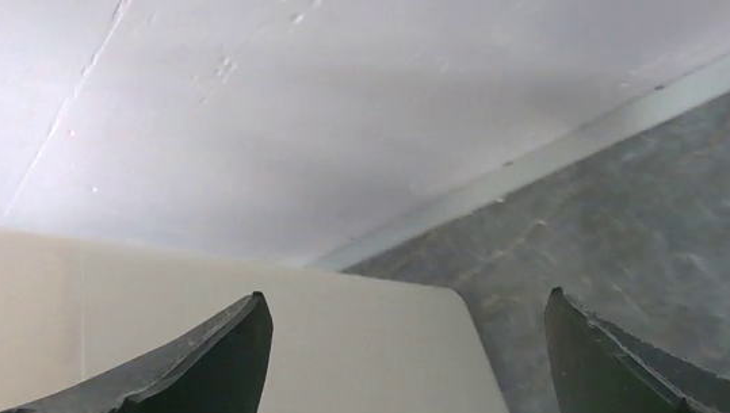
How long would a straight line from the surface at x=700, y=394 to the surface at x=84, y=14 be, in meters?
approx. 0.243 m
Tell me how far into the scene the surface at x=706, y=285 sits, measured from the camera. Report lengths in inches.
approx. 10.4 in
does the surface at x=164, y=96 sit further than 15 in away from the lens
no
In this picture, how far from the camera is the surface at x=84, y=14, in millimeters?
approx. 237 mm
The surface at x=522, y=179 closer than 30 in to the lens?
yes
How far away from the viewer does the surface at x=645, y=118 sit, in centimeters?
approx. 30.7 cm
